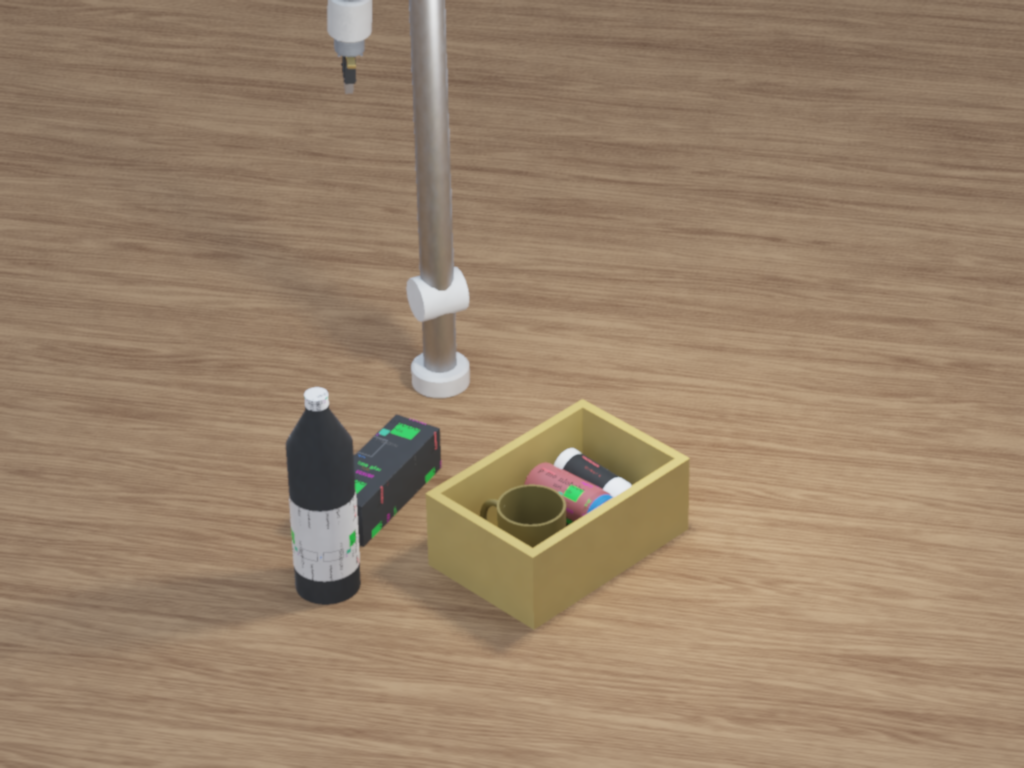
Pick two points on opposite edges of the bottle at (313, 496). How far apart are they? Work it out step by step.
Physical size ~ 8.7 cm
Opposite edges: (289, 498), (355, 494)
Size in the image = sqrt((355 - 289)**2 + (498 - 494)**2) = 66 px
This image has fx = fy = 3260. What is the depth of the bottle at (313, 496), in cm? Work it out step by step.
Depth = focal length * physical size / size in the image = 3260 * 8.7 / 66 = 429.7 cm
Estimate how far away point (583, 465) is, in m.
4.447
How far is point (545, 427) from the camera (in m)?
4.448
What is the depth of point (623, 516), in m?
4.325
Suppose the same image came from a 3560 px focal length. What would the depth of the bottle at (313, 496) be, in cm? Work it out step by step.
Depth = focal length * physical size / size in the image = 3560 * 8.7 / 66 = 469.3 cm
